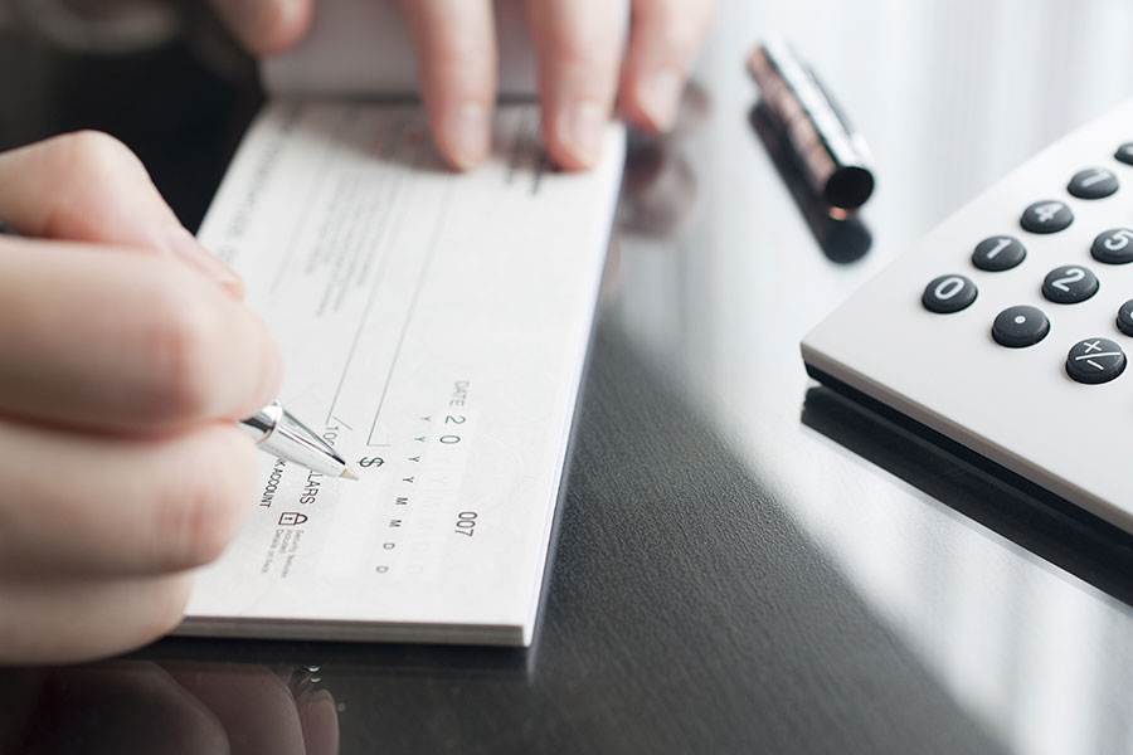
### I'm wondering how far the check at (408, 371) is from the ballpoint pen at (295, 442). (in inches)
Roughly 1.5 inches.

